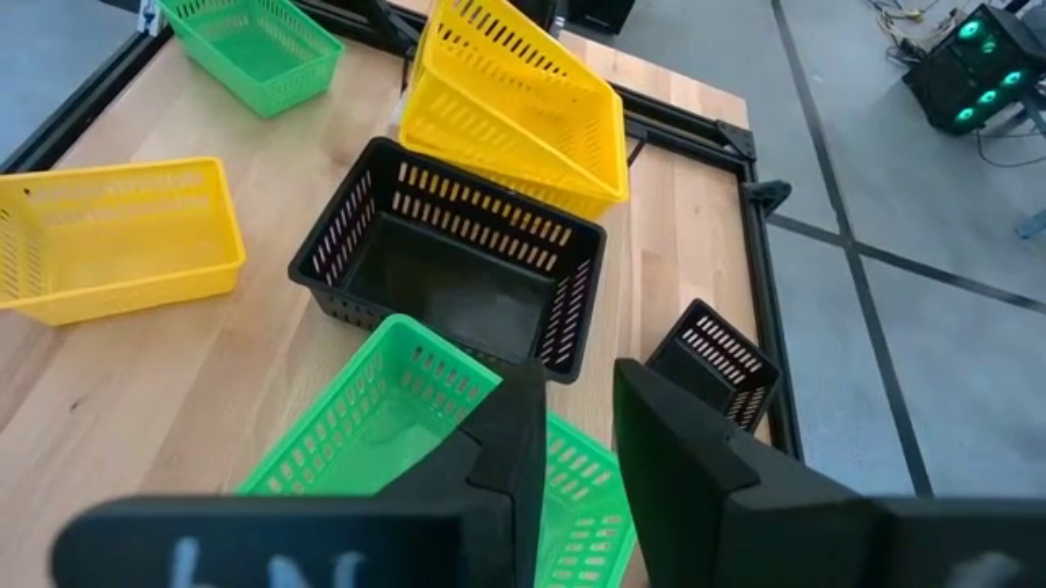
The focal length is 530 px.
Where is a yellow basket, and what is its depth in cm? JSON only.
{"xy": [121, 244], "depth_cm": 44.1}
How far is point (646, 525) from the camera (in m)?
0.08
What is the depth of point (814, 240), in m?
2.12
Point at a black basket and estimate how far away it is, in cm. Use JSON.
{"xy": [430, 245], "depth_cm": 35.9}
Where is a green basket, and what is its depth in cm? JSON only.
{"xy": [252, 40], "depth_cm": 61.0}
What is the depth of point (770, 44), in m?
2.90
